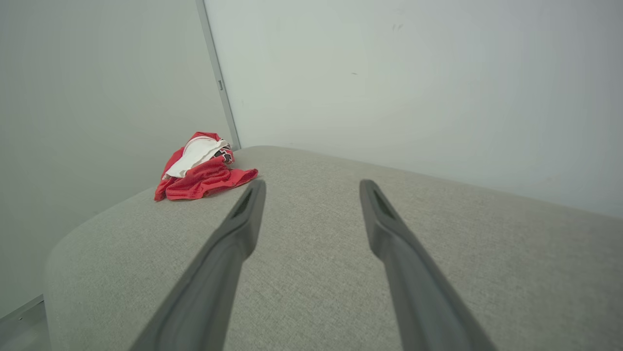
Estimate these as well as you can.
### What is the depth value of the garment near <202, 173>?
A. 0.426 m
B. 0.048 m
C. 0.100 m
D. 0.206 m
A.

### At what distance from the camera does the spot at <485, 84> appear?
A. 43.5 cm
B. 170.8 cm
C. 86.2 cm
A.

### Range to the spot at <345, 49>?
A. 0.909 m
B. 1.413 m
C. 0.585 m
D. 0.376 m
C.

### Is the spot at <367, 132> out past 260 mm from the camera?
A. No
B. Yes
B.

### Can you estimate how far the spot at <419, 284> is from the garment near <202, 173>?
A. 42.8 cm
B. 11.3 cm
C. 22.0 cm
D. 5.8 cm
A.

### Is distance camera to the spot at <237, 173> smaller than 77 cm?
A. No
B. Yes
B.

